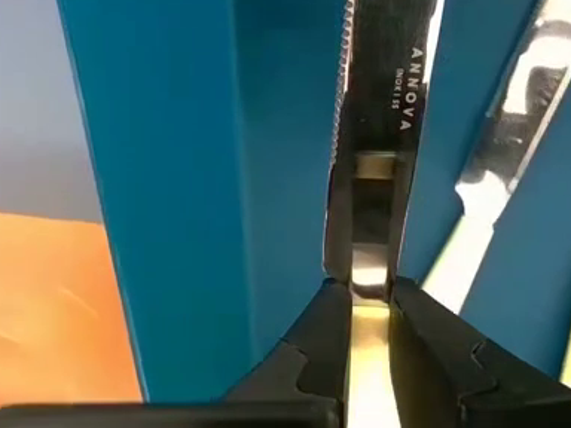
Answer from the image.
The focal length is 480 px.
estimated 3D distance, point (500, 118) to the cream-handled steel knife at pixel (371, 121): 7.4 cm
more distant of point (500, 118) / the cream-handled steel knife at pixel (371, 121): point (500, 118)
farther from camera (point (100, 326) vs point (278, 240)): point (100, 326)
